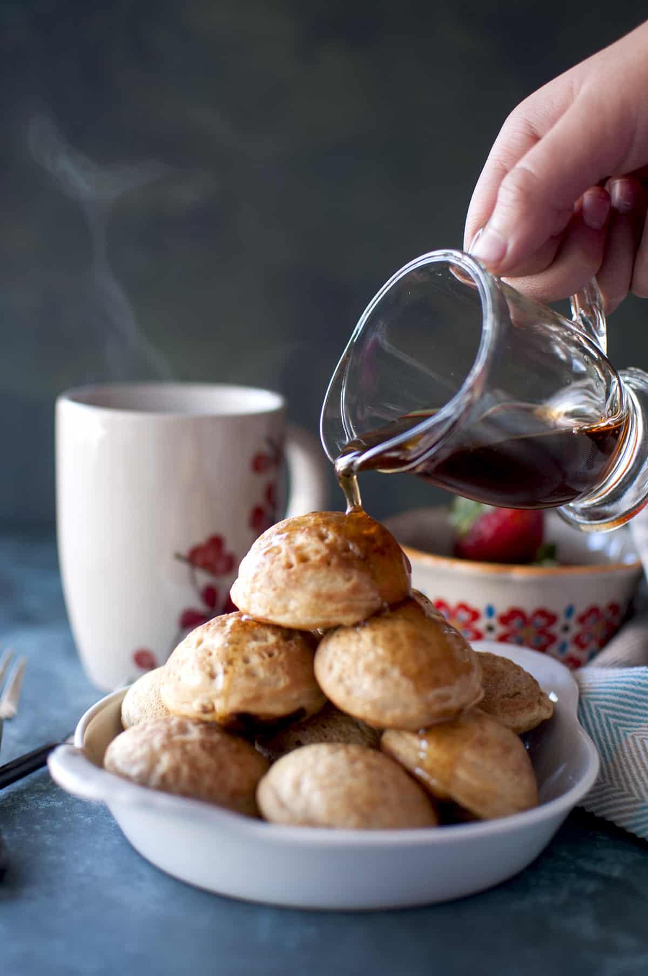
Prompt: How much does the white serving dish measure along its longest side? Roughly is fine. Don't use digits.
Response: One hundred forty-two millimetres

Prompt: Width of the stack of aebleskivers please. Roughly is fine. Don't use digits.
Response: One hundred seventeen millimetres

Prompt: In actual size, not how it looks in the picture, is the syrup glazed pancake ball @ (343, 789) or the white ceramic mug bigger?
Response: The white ceramic mug

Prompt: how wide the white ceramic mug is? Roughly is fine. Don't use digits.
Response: Ninety-one millimetres

